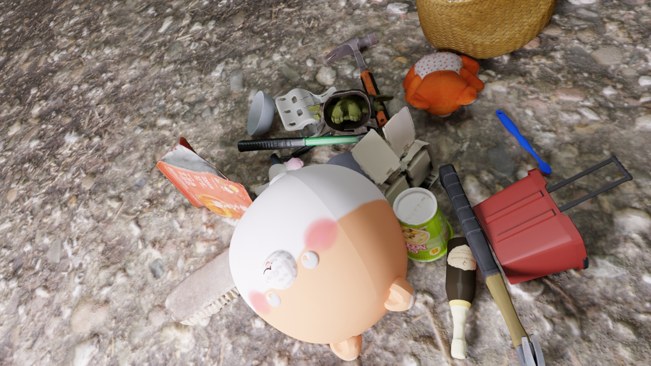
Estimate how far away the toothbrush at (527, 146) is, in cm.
85.8
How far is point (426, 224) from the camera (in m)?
0.73
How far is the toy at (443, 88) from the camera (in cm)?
95.4
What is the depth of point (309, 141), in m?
0.95
